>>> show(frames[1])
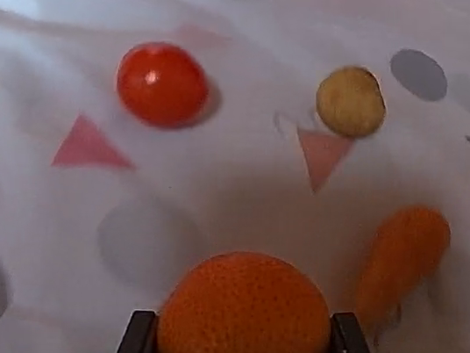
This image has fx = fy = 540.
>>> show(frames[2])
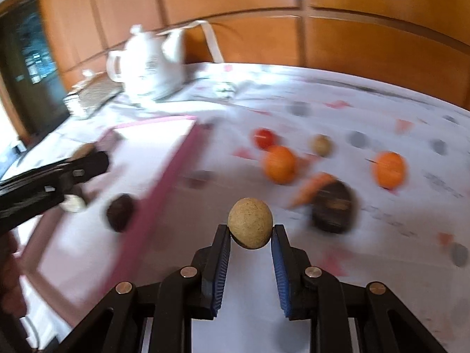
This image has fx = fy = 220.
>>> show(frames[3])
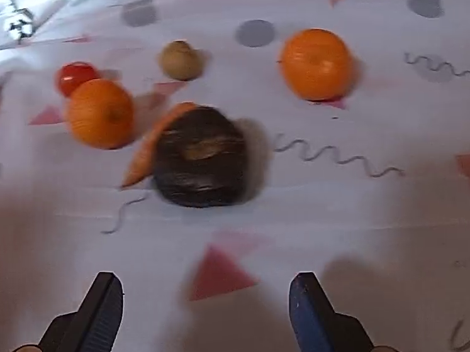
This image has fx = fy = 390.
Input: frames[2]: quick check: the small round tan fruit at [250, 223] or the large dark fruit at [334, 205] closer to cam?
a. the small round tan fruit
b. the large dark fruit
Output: a
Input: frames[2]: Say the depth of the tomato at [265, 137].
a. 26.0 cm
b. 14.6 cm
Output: a
